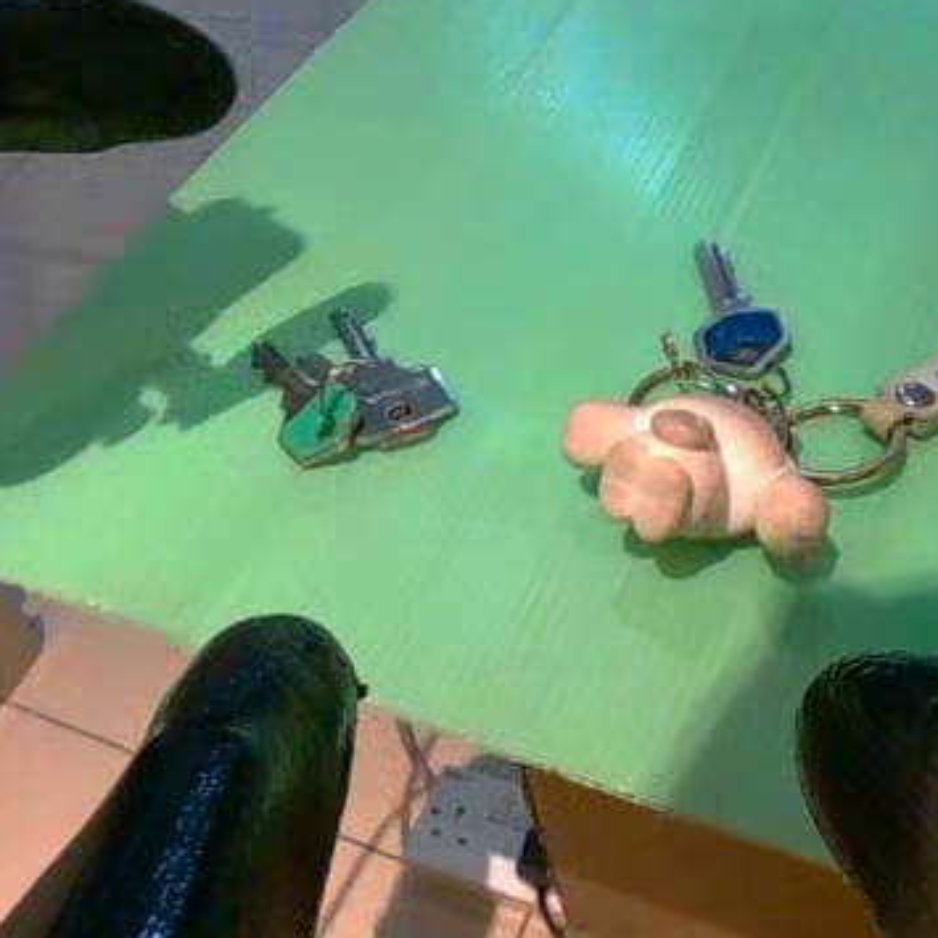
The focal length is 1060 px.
the white figurine length = 49 millimeters
the white figurine grasp width = 27 millimeters
